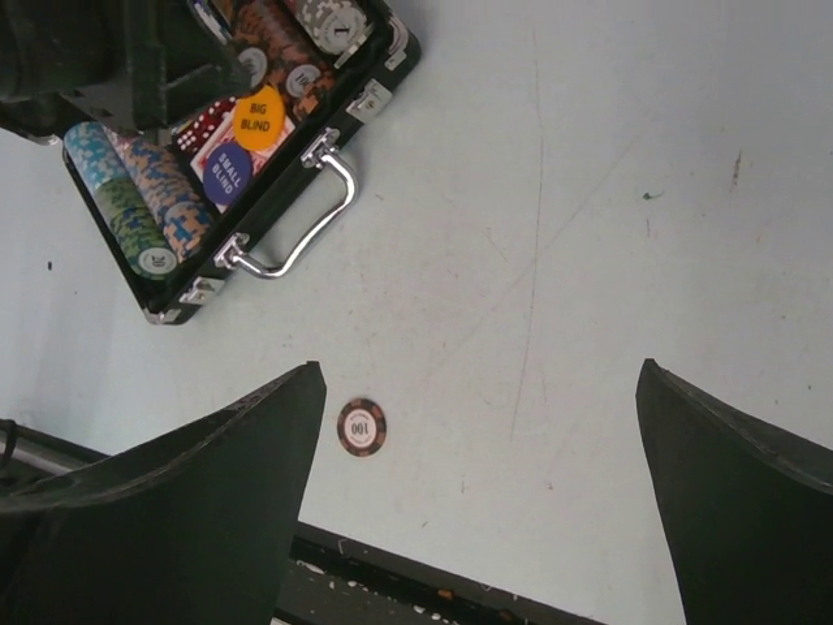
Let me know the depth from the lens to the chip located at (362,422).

About 39.3 cm.

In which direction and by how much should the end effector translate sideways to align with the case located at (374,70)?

Left by 6.9 cm.

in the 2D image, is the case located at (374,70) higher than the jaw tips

Yes.

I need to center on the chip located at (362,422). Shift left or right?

Left.

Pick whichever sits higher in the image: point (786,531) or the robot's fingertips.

The robot's fingertips.

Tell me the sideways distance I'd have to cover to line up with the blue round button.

Left by 18.9 cm.

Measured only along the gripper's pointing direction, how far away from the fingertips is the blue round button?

About 26.2 cm.

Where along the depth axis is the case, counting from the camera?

About 36.5 cm.

